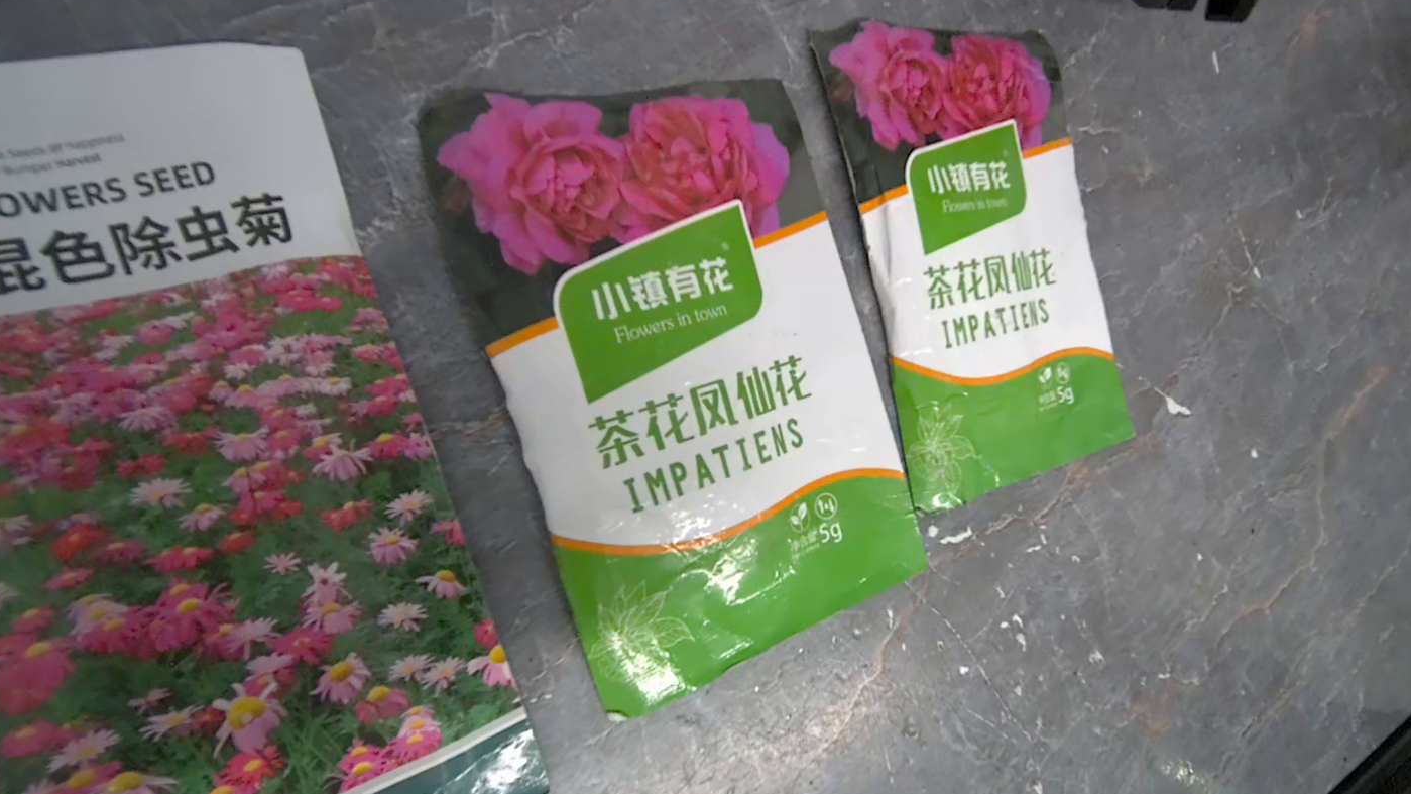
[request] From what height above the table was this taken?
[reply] approx. 18.1 cm
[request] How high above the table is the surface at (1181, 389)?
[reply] approx. 0.0 cm
